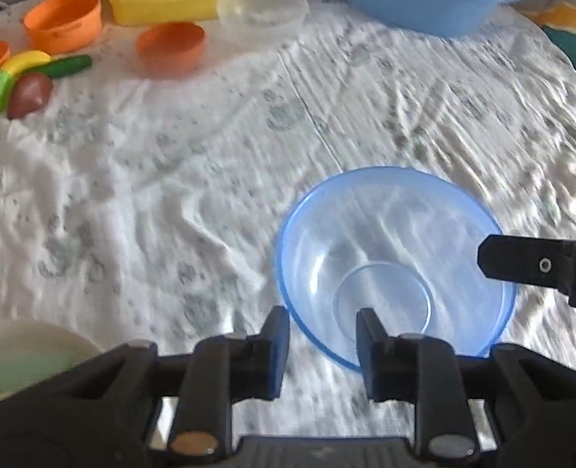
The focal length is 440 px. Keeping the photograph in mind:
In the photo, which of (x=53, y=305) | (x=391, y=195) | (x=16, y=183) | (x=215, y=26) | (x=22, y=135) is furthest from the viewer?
(x=215, y=26)

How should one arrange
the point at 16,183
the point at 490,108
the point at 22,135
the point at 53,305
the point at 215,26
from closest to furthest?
the point at 53,305
the point at 16,183
the point at 22,135
the point at 490,108
the point at 215,26

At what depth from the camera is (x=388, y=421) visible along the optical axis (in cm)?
22.8

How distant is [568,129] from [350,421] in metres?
0.39

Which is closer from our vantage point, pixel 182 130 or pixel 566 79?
pixel 182 130

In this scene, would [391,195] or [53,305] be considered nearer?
[391,195]

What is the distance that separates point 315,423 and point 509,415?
0.556 ft

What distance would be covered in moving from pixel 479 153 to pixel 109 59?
369mm

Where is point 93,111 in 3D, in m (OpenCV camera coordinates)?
(-0.174, -0.106, 0.350)

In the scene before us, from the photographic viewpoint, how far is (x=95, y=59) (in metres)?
0.39

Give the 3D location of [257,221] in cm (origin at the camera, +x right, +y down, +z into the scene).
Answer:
(-2.1, -0.9, 30.0)

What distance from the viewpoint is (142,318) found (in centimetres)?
25.0

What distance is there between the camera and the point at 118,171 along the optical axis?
313 mm

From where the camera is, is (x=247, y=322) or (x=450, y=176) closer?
(x=247, y=322)

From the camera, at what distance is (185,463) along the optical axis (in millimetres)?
61

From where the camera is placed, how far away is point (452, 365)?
8.7 cm

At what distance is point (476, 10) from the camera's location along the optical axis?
0.42m

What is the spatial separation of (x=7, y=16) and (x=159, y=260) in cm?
44.7

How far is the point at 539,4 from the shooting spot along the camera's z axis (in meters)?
0.58

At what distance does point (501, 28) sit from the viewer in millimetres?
505

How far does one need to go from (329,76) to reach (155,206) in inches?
8.42

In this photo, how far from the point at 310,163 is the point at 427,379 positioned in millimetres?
267

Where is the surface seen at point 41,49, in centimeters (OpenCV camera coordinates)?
(-26.7, -19.0, 38.2)
